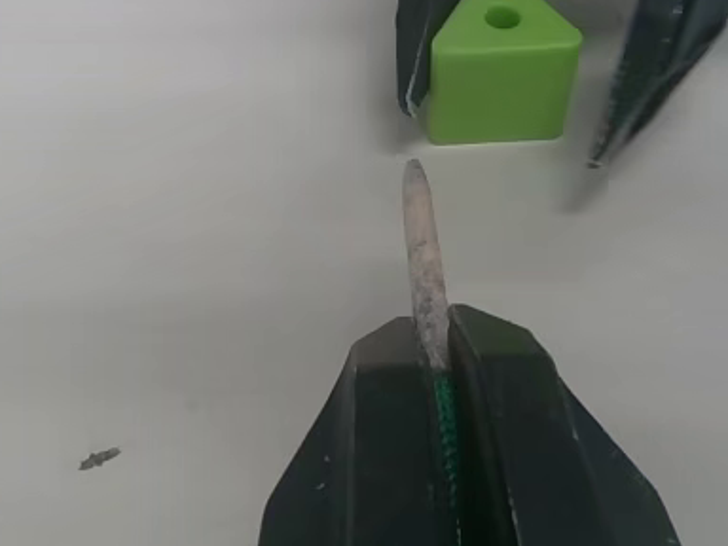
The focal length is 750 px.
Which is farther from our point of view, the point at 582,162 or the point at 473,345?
the point at 582,162

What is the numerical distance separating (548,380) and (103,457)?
88 millimetres

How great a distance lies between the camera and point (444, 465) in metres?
0.069

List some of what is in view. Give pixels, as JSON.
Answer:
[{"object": "lace", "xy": [421, 262]}]

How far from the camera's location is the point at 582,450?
6.7 cm

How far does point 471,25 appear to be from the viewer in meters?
0.155

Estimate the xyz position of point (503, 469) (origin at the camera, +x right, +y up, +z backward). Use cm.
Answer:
(1.2, -1.7, -6.4)

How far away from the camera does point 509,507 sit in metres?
0.061

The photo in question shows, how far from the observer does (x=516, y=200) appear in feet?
0.548

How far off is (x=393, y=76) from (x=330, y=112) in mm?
20

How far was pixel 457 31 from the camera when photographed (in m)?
0.154

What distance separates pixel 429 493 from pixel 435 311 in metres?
0.034

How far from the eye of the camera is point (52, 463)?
13.1 cm

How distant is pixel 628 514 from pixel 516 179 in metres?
0.116

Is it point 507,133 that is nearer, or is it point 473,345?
point 473,345

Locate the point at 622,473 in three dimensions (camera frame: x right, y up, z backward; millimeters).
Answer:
(23, -18, -67)

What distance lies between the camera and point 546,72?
6.22 inches
